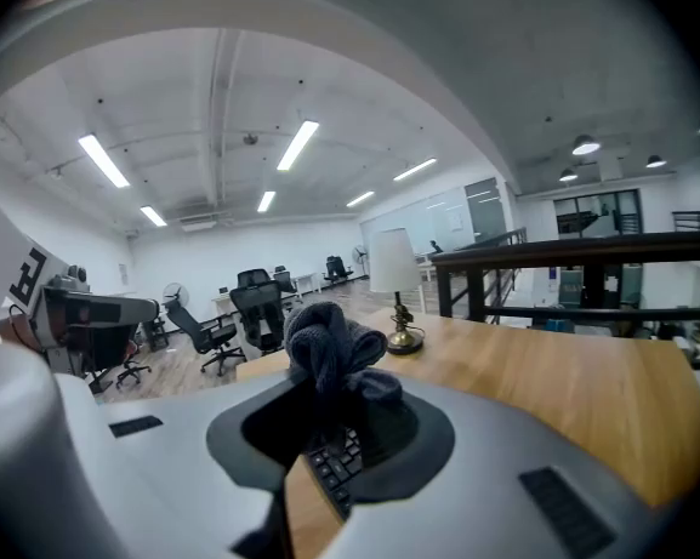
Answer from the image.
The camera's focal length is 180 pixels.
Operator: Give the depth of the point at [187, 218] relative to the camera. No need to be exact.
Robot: about 3.6 m
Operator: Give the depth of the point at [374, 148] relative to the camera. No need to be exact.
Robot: about 3.8 m
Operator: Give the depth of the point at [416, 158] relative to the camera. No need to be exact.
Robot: about 4.2 m
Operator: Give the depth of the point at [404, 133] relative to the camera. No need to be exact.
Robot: about 3.4 m
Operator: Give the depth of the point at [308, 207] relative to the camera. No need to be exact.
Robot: about 5.6 m
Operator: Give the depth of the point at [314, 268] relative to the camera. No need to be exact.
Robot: about 5.9 m
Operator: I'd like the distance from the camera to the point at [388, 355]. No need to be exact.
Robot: about 0.5 m
